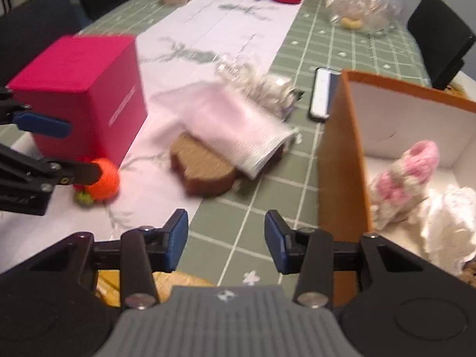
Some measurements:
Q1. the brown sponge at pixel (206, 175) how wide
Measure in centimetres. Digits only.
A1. 4.8

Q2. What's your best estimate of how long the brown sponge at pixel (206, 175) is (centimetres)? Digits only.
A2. 7.4

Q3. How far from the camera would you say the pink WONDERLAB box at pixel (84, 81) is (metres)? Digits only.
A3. 0.252

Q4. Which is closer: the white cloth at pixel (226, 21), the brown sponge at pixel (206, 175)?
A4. brown sponge

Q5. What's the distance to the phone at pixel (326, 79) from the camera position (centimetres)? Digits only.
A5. 46.0

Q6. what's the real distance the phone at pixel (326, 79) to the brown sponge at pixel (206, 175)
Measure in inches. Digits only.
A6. 11.3

